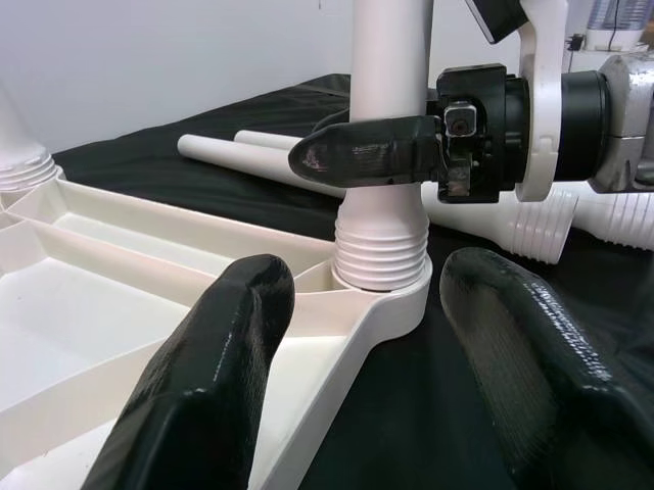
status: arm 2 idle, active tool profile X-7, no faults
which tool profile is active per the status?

X-7

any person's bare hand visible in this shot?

No, none visible.

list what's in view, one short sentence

Black gripper fingers, a second robot gripper, white tubes with ribbed ends, a white ribbed plastic panel, black sheeting and a pale wall.

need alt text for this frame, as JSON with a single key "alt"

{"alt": "Wrist camera view of black gripper fingers near an upright white tube at the corner of a white plastic panel, with another robot gripper beside it"}

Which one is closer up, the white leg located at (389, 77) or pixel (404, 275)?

The white leg located at (389, 77).

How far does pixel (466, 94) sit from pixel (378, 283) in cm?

9.7 cm.

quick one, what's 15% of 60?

It's 9.

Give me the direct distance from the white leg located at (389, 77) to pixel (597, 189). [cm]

10.1 cm.

